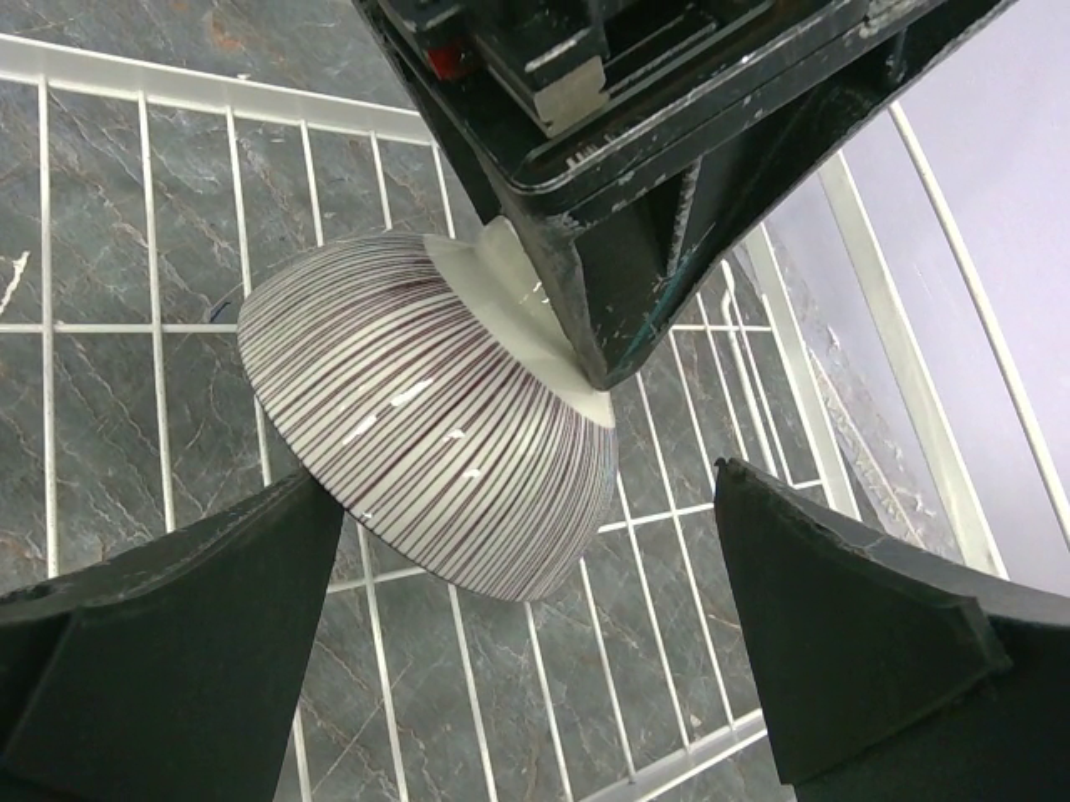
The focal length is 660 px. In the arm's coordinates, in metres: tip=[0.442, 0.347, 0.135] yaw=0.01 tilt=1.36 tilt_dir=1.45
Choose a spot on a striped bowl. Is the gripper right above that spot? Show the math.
Striped bowl: at (410, 360)
Going straight down, the gripper lands at: (526, 476)
Gap right in the picture ≈ -0.036 m
Gap up in the picture ≈ 0.013 m
Picture right, in the arm's axes = (cos(yaw), sin(yaw)) = (cos(0.01), sin(0.01)) = (1.000, 0.010)
Picture up, in the arm's axes = (-sin(yaw), cos(yaw)) = (-0.010, 1.000)
Move = gap right × picture right + gap up × picture up = -0.036 × (1.000, 0.010) + 0.013 × (-0.010, 1.000) = (-0.036, 0.013) m
Target = tip + move = (0.442, 0.347) + (-0.036, 0.013) = (0.406, 0.360) m
Length of the move = √((-0.036)² + 0.013²) = 0.038 m
Lined up (within 0.02 m)? 0.038 ≥ 0.02, so no
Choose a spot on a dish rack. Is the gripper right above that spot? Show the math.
Dish rack: at (729, 313)
Going straight down, the gripper lands at: (526, 476)
Gap right in the picture ≈ 0.214 m
Gap up in the picture ≈ 0.176 m
Picture right, in the arm's axes = (cos(yaw), sin(yaw)) = (cos(0.01), sin(0.01)) = (1.000, 0.010)
Picture up, in the arm's axes = (-sin(yaw), cos(yaw)) = (-0.010, 1.000)
Move = gap right × picture right + gap up × picture up = 0.214 × (1.000, 0.010) + 0.176 × (-0.010, 1.000) = (0.212, 0.178) m
Target = tip + move = (0.442, 0.347) + (0.212, 0.178) = (0.654, 0.525) m
Length of the move = √(0.212² + 0.178²) = 0.277 m
Lined up (within 0.02 m)? 0.277 ≥ 0.02, so no
